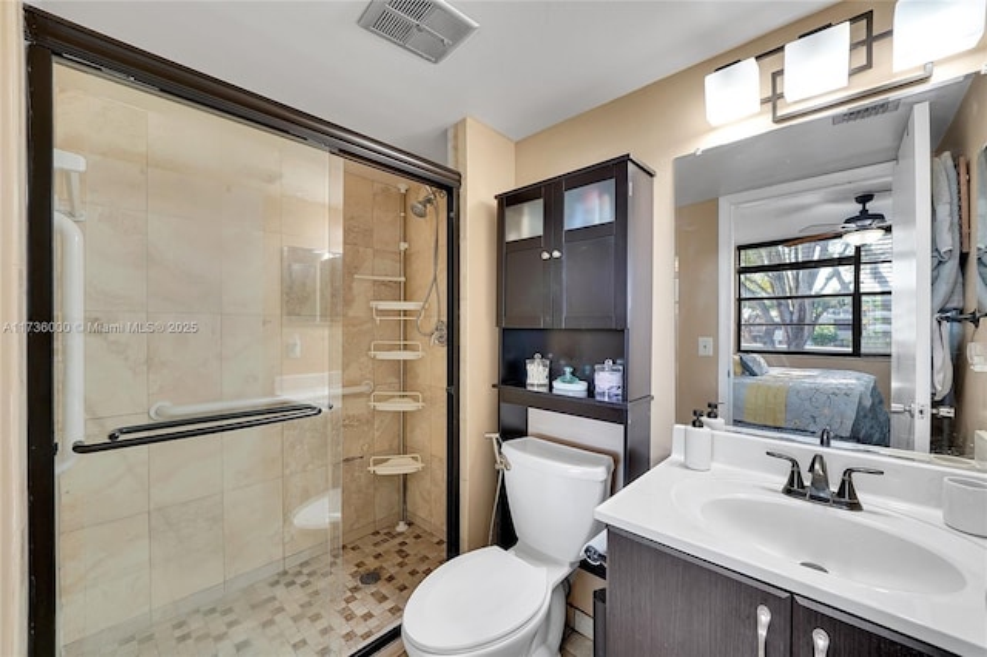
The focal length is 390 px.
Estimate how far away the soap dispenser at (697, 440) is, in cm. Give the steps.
Opposite edges: (698, 410), (697, 471)
Real span ≈ 19.6 cm
Span in the image = √((698 - 697)² + (471 - 410)²) = 61 px
Distance from the camera = focal length · real span / span in the image = 390 · 19.6 / 61 = 125.3 cm
